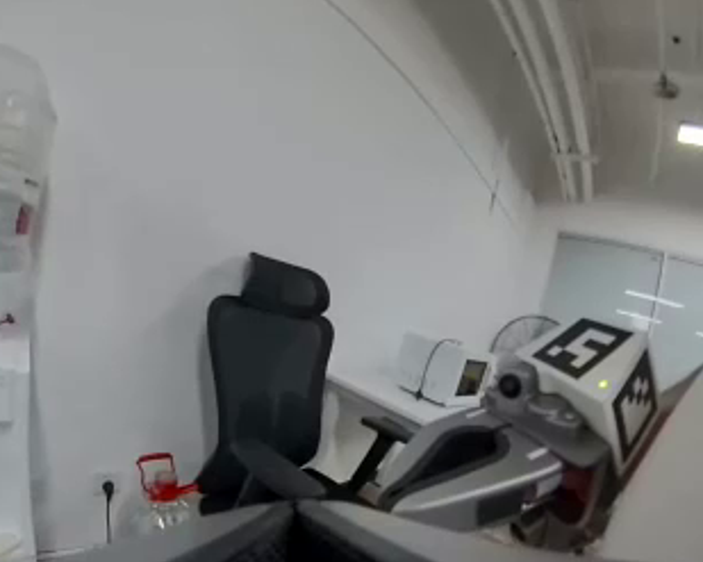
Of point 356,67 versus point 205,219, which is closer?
point 205,219

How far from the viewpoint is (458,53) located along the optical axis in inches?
77.01

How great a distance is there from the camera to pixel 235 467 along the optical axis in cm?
83.3

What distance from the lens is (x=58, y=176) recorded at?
2.005 ft

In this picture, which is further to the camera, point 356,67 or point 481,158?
point 481,158

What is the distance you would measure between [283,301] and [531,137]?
10.322ft

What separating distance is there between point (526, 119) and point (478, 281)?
166.9 centimetres

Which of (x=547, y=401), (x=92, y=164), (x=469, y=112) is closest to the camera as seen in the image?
(x=547, y=401)

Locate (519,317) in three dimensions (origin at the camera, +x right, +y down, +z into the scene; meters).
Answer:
(1.655, 0.317, 3.308)

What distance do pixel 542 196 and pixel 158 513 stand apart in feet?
13.264

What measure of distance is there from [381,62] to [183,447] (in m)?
1.713

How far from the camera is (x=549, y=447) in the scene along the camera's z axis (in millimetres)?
178

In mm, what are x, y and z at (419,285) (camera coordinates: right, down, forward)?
(363, 21, 1856)

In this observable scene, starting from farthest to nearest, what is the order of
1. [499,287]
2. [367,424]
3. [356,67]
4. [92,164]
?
1. [499,287]
2. [356,67]
3. [367,424]
4. [92,164]

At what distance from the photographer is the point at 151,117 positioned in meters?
0.767

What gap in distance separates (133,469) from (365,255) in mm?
1198

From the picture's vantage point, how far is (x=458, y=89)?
1.981m

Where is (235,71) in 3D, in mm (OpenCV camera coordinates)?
(-318, -641, 935)

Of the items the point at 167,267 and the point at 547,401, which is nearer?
the point at 547,401

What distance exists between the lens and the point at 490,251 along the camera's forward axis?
262.4 centimetres

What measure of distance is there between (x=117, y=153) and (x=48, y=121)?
0.857 feet

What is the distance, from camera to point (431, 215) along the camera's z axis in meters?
1.865

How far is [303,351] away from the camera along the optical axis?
1.125 metres
